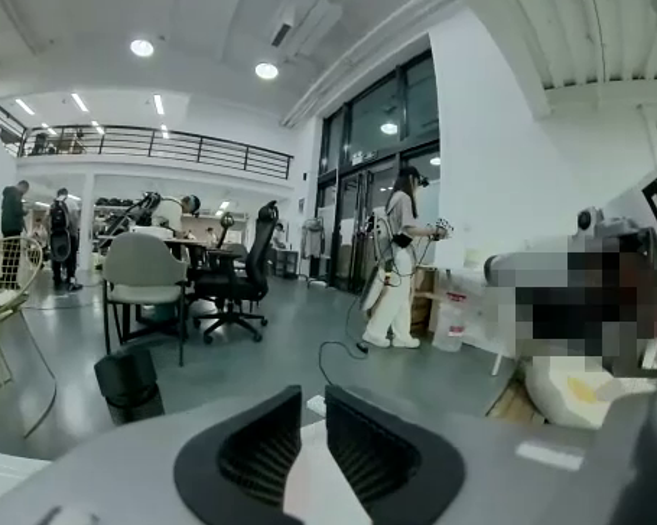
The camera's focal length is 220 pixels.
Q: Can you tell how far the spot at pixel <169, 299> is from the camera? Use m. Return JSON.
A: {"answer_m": 1.05}
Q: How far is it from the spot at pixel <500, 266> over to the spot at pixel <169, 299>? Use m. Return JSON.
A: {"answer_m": 1.38}
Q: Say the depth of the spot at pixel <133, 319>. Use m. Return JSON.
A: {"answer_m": 1.49}
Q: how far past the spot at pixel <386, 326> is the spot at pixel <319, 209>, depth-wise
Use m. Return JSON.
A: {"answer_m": 3.53}
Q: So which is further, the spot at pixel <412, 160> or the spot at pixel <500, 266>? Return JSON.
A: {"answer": "spot at pixel <412, 160>"}
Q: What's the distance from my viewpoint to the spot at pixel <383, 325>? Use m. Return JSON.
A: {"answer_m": 1.79}
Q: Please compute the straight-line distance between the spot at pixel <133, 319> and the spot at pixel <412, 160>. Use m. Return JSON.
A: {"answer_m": 4.23}
